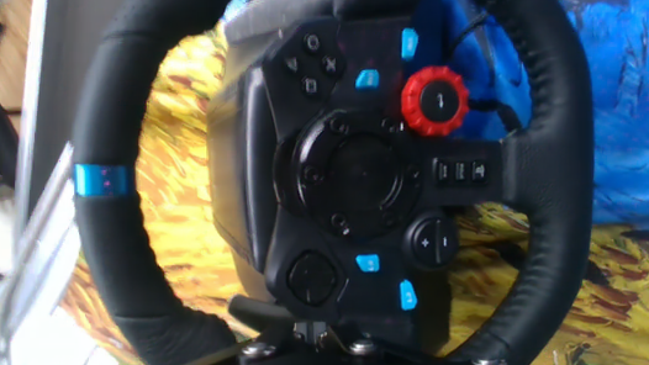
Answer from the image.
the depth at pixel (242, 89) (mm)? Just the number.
342
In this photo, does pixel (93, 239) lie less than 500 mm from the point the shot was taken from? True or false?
True
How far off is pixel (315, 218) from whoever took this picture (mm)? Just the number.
281
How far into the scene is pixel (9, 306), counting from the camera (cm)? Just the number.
74.8
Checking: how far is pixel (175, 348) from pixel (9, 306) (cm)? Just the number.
60.9
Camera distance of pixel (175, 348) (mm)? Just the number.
260
